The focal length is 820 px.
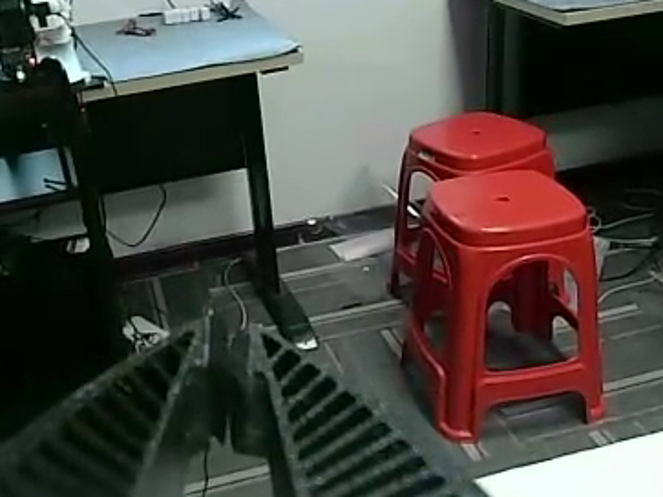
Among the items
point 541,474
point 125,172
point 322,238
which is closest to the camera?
point 541,474

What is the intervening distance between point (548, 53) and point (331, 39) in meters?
0.567

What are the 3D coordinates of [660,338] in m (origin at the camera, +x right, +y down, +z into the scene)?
(0.755, 0.207, 1.971)

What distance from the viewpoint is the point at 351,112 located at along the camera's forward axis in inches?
91.36

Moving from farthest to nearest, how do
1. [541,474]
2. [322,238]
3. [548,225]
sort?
[322,238] → [548,225] → [541,474]

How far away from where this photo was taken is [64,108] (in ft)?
3.807

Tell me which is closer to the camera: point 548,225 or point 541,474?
point 541,474

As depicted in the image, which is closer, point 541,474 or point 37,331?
point 541,474

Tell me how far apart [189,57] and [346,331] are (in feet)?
2.535

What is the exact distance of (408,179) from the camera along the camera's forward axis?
2.045m

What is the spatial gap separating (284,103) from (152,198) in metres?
0.446

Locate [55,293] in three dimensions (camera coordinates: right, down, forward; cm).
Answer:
(-56.1, 9.1, 164.7)

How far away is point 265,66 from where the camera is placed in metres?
1.622

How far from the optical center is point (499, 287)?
194.9 cm

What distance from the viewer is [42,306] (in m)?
1.650

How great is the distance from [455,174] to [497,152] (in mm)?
103

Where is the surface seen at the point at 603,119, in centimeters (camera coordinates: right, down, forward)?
(79.9, -38.1, 247.5)

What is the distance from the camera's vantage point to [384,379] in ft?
6.091

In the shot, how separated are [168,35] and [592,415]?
121.8 cm

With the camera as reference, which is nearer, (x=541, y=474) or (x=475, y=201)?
(x=541, y=474)

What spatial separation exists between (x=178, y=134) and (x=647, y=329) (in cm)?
119.6

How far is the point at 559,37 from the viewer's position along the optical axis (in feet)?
7.054

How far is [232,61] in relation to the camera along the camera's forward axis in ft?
5.288
